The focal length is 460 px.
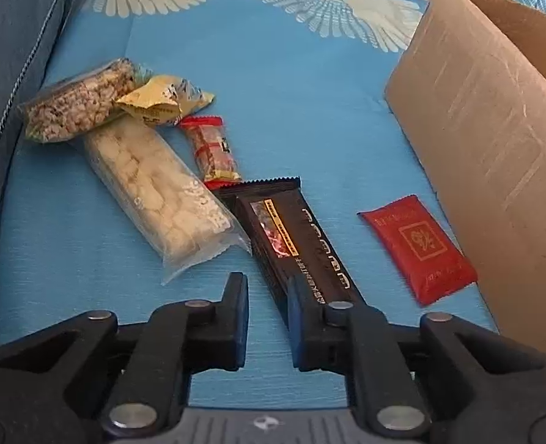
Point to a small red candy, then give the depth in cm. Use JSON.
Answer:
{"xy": [213, 154], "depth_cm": 28.8}

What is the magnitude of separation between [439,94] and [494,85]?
0.209 feet

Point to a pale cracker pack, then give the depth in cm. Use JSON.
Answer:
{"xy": [155, 188], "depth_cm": 24.1}

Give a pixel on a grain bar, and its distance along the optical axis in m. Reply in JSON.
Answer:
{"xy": [79, 102], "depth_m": 0.240}

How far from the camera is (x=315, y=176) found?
0.32 m

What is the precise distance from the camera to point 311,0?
0.50 metres

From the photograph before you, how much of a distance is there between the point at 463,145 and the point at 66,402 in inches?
12.25

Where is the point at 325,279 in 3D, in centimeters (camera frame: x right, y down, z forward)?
(2.8, 3.1, 24.4)

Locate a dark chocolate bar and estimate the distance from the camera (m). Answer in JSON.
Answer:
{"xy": [290, 236], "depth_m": 0.257}

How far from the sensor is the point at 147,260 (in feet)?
0.80

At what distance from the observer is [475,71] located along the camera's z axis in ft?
0.95

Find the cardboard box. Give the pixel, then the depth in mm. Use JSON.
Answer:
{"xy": [528, 181], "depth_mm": 247}

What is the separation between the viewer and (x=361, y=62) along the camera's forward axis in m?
0.44

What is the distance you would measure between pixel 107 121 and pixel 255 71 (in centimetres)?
16.6

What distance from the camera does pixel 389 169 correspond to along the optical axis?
0.35 meters

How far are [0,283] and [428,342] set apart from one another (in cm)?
21.5

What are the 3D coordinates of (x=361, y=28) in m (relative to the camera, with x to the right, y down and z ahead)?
(0.103, -0.223, 0.487)

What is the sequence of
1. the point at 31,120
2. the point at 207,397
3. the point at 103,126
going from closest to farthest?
the point at 207,397
the point at 31,120
the point at 103,126

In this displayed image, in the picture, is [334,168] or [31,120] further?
[334,168]

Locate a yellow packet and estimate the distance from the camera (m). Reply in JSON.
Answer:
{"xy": [164, 99], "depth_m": 0.242}

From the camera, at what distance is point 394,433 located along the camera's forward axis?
0.197 ft

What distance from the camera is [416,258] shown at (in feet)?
0.93

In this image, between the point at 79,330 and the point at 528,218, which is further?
the point at 528,218
